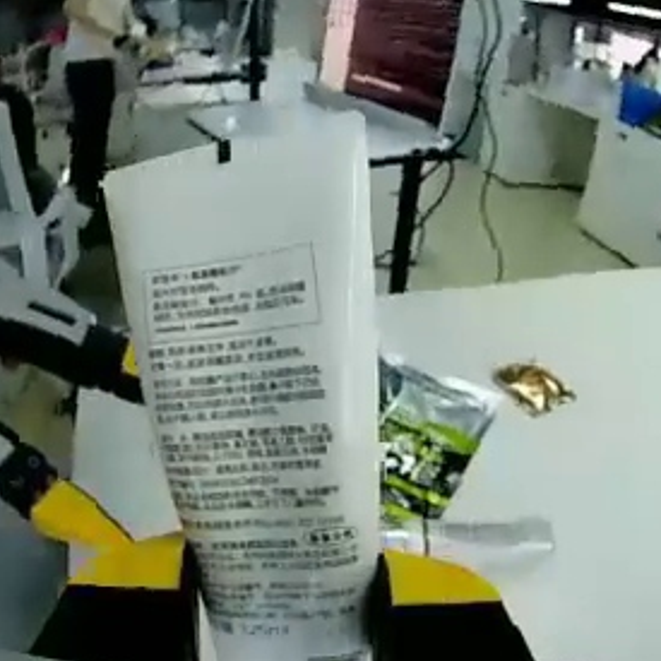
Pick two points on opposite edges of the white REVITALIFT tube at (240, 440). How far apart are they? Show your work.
Actual size ≈ 4.4 cm
Endpoints: (157, 446), (375, 432)
Size in the image = √((375 - 157)² + (446 - 432)²) = 218 px
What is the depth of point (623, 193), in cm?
216.0
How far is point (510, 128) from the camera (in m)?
3.102
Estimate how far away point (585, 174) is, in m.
3.191
